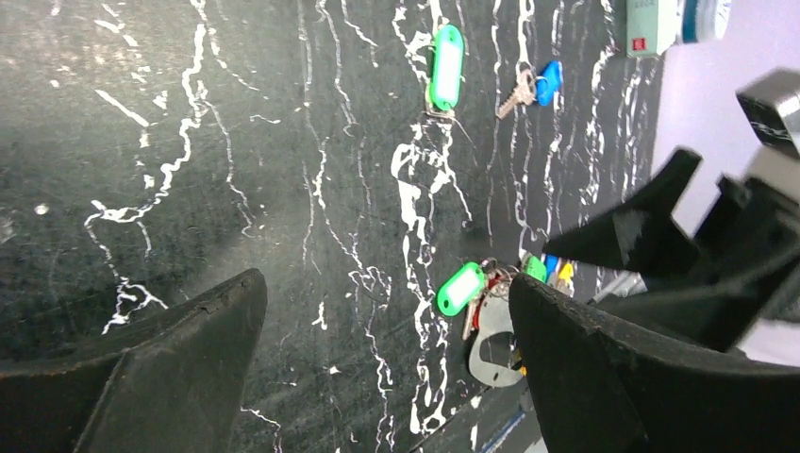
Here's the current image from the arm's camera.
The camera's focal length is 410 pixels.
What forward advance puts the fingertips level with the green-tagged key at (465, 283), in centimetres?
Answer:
7.7 centimetres
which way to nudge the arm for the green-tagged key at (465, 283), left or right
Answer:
right
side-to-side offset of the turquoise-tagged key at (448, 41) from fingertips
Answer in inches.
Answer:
1.4 inches right
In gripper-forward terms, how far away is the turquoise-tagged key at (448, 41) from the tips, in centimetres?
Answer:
15.9 centimetres
